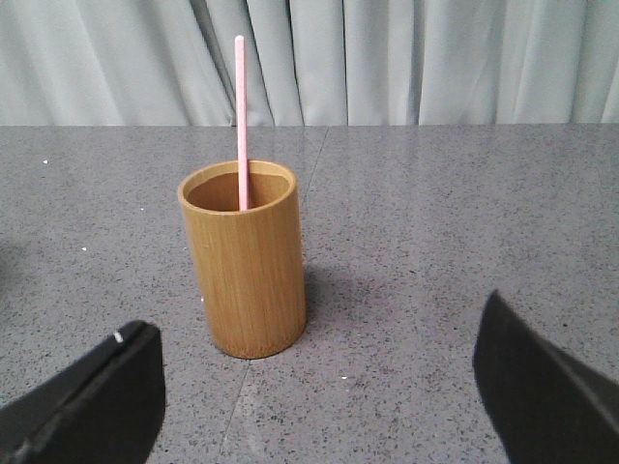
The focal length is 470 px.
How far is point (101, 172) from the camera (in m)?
0.660
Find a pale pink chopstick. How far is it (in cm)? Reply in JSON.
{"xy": [239, 43], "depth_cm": 33.8}
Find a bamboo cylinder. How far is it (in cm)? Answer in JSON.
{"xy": [246, 251], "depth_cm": 30.7}
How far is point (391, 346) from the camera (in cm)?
36.3
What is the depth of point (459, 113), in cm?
71.2
